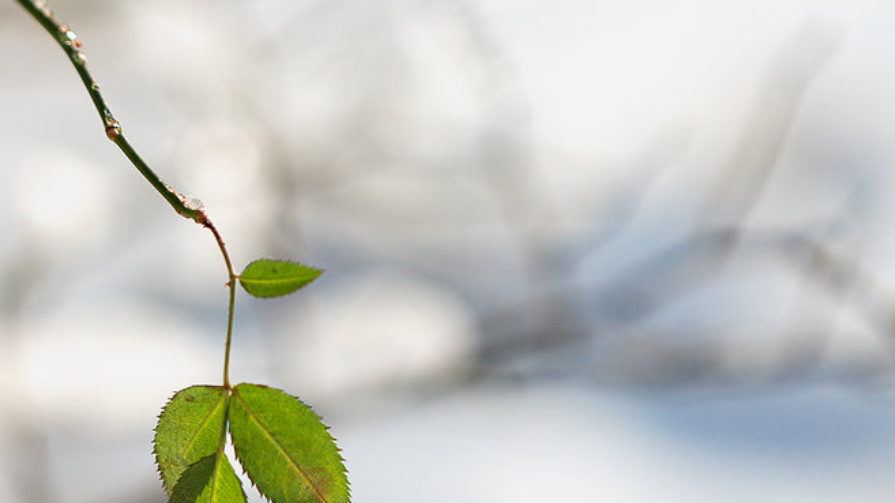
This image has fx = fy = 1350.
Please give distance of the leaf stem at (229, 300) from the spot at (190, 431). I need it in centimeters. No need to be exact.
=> 2cm
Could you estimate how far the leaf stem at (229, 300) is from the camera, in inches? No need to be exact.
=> 9in
